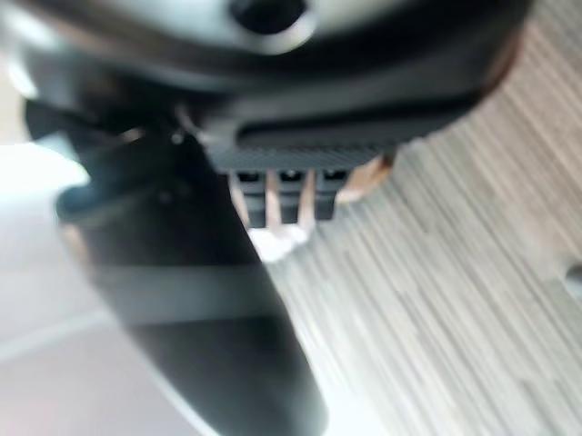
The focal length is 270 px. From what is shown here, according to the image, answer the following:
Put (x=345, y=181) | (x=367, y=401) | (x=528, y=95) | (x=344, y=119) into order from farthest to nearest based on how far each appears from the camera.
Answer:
1. (x=367, y=401)
2. (x=528, y=95)
3. (x=345, y=181)
4. (x=344, y=119)

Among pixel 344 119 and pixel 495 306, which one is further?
pixel 495 306

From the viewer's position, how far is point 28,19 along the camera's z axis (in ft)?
0.131

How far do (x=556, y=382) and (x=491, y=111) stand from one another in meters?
0.665

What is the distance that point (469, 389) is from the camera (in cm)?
77.3

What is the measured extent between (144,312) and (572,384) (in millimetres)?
978

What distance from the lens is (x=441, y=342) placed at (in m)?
0.797

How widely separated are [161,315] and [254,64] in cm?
5.7

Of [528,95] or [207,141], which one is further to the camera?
[528,95]

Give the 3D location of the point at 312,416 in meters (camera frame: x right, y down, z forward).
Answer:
(0.007, 0.057, 0.083)

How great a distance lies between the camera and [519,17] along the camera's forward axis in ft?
0.152

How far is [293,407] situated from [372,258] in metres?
0.835

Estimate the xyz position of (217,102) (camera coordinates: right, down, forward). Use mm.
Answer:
(-14, -25, 55)

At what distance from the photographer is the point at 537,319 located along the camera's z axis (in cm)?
65.4

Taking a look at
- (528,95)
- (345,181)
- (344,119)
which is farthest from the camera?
(528,95)

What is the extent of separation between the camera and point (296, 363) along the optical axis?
84 mm

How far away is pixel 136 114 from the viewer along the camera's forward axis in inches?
2.18

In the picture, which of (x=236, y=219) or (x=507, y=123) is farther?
(x=507, y=123)

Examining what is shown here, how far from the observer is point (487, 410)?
2.470ft

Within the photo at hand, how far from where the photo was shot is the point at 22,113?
0.176 feet

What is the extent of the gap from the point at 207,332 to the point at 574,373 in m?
0.946

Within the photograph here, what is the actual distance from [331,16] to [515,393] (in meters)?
0.992

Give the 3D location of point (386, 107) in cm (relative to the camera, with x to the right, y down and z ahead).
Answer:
(2.0, -2.5, 5.8)
